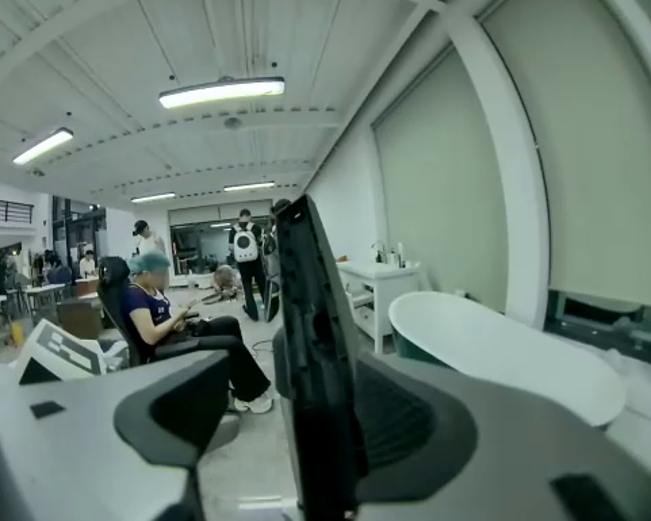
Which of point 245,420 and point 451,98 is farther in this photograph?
point 451,98

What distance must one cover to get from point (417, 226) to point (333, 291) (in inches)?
83.64

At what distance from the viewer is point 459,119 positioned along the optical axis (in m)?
1.30

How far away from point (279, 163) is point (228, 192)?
1.37 meters

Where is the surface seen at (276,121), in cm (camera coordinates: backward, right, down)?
(-225.9, -58.0, -181.0)

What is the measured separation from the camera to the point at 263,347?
2045mm

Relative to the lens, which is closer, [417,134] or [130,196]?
[417,134]

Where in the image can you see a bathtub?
(505, 361)

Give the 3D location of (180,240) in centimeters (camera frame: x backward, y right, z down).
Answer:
(-397.4, -332.3, -44.7)

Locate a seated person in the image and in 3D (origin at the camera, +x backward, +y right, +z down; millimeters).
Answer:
[160,314], at (-966, -971, 343)

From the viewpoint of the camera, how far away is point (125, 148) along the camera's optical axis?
1801 millimetres

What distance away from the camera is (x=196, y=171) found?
352.7cm

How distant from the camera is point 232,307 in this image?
3235mm

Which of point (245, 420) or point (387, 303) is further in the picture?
point (387, 303)

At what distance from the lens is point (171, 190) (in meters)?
3.58

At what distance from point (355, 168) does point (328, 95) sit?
106.2cm

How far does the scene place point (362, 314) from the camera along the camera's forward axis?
203.3cm

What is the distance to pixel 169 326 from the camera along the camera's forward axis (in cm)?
97.3

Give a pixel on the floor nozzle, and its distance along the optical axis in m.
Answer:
[316,348], 0.138 m

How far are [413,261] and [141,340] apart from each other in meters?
2.37
